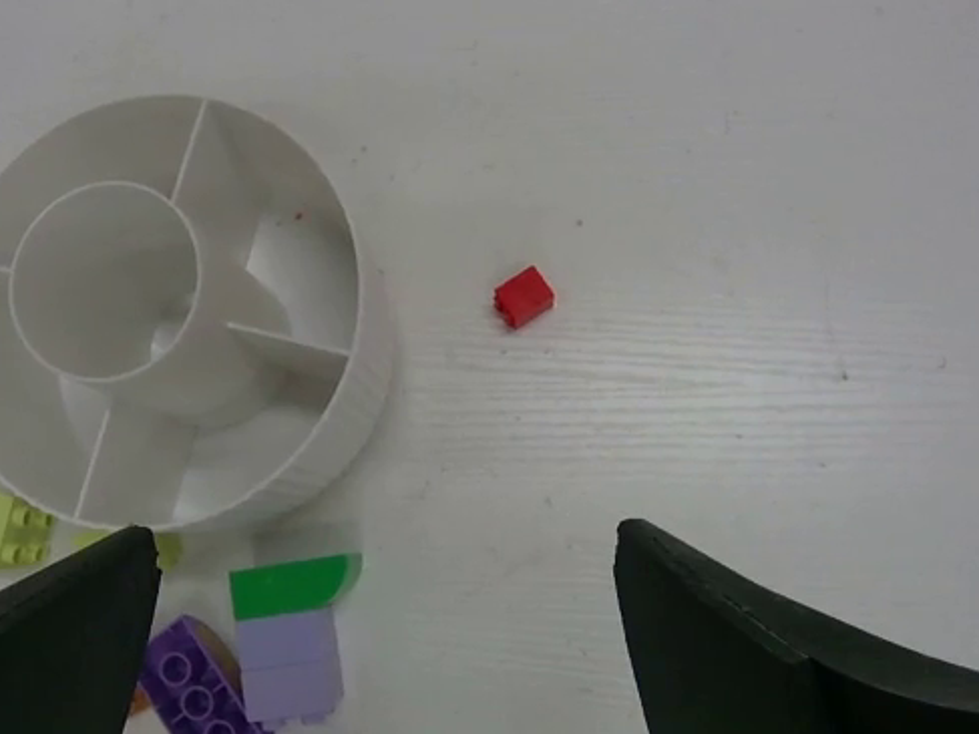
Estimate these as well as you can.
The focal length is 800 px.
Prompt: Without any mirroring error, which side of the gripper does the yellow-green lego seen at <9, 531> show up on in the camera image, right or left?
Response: left

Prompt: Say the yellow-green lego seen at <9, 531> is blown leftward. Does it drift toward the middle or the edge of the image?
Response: the edge

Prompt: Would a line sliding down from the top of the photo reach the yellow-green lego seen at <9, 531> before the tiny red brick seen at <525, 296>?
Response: no

